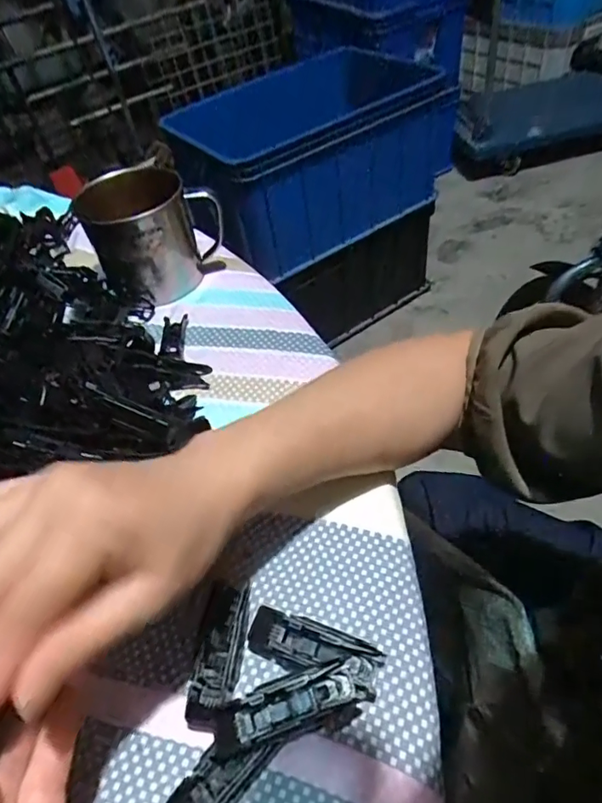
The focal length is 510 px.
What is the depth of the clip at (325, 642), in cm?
25.7
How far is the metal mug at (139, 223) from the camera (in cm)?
44.6
